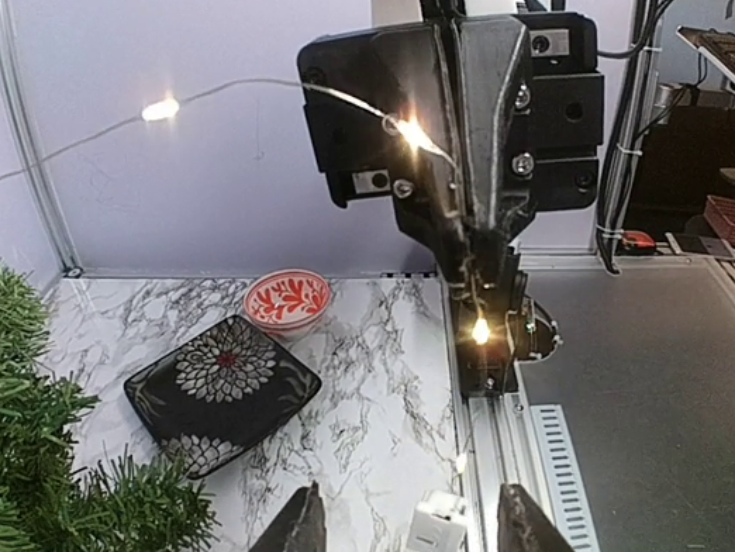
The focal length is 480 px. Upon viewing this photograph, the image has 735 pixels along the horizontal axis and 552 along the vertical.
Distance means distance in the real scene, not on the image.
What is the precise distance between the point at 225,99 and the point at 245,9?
0.141 meters

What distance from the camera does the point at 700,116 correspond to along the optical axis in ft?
5.564

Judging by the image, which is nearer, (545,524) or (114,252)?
(545,524)

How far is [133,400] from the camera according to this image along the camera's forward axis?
0.514 meters

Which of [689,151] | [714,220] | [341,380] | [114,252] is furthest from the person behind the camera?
[689,151]

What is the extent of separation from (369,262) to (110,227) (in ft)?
1.636

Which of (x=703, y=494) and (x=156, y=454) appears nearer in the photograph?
(x=703, y=494)

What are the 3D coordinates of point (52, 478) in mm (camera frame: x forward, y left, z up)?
(204, 172, -109)

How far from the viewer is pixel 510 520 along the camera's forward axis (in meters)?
0.079

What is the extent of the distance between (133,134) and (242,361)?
0.431 m

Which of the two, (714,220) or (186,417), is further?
(714,220)

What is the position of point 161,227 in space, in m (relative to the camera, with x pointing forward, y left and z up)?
(0.805, 0.375, 0.085)

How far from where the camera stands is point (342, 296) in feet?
2.297

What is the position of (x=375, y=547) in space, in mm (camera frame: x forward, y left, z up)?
(394, -3, -252)

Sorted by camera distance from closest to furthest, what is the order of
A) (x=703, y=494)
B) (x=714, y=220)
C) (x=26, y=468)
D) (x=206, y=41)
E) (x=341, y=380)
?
1. (x=26, y=468)
2. (x=703, y=494)
3. (x=341, y=380)
4. (x=206, y=41)
5. (x=714, y=220)

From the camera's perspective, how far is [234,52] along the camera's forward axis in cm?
62.4

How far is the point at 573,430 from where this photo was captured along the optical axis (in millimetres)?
483

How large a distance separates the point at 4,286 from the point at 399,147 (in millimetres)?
201

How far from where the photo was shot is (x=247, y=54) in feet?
2.051

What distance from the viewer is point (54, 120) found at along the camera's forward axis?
0.694m

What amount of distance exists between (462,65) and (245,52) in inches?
24.14

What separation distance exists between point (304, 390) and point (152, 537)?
315mm

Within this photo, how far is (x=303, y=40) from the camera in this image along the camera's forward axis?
60.9cm
